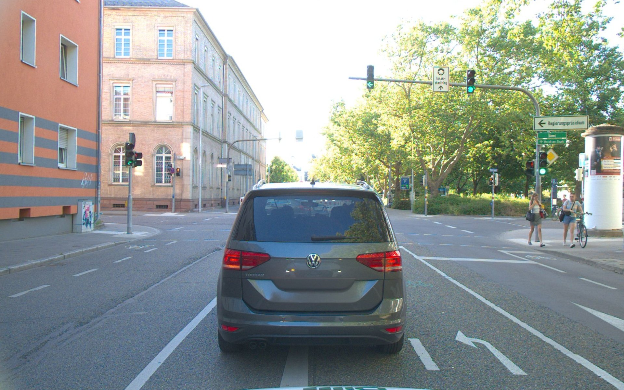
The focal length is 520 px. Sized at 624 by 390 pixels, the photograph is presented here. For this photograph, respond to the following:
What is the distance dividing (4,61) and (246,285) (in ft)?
42.0

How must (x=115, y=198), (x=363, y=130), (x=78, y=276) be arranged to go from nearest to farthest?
(x=78, y=276)
(x=115, y=198)
(x=363, y=130)

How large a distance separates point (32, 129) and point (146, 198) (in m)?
21.9

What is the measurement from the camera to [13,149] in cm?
1428

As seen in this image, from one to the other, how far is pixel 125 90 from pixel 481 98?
26.7 m

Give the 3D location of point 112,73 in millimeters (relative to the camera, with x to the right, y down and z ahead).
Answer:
(-14356, -7891, 36782)

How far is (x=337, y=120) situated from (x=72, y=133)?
4607cm

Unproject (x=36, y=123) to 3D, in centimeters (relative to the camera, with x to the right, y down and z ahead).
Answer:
(-825, -191, 1545)

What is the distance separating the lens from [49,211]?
16.2 m

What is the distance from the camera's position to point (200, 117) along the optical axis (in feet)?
131

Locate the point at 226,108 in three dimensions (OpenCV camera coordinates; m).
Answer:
(-8.55, -7.42, 49.21)

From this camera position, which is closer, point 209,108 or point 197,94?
point 197,94

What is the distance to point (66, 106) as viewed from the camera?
1726 cm

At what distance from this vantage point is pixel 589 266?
41.6 ft

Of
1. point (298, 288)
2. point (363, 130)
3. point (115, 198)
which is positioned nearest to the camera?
point (298, 288)

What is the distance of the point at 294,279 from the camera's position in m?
4.37

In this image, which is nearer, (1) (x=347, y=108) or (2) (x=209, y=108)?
(2) (x=209, y=108)

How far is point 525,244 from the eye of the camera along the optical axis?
706 inches

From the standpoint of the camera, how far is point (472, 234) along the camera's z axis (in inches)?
847

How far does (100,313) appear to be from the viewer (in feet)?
22.2

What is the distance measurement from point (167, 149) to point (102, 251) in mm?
24066

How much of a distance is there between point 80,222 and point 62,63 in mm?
5133

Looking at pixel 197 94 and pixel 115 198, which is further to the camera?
pixel 197 94
